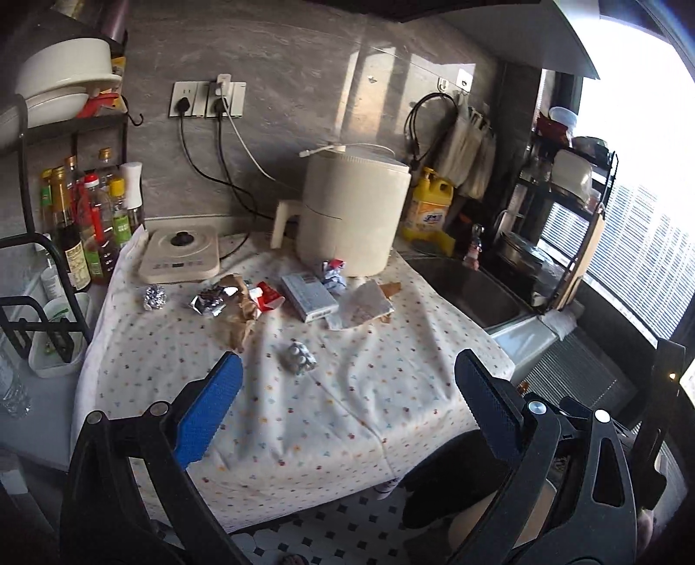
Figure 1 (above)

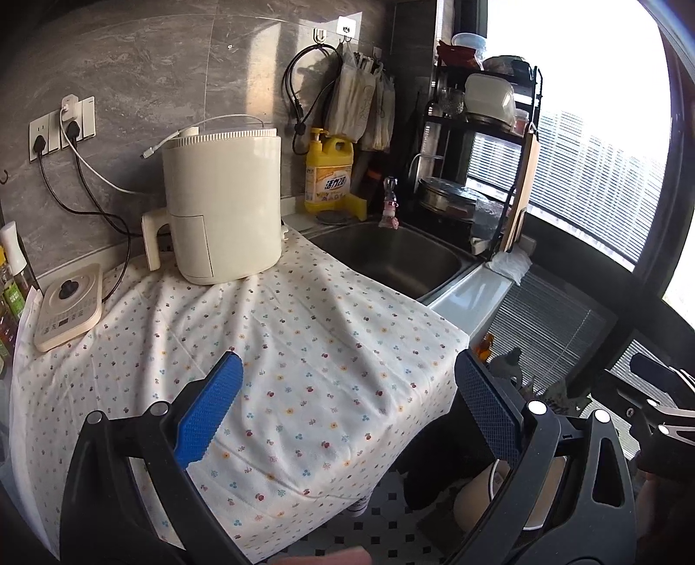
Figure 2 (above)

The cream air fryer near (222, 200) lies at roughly 357 millimeters from the camera.
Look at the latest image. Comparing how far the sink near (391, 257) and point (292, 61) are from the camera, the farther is the sink near (391, 257).
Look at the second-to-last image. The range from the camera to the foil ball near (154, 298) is 350 millimeters.
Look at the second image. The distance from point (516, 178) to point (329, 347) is 543 millimeters.
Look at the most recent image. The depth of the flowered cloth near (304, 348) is 343 millimeters.
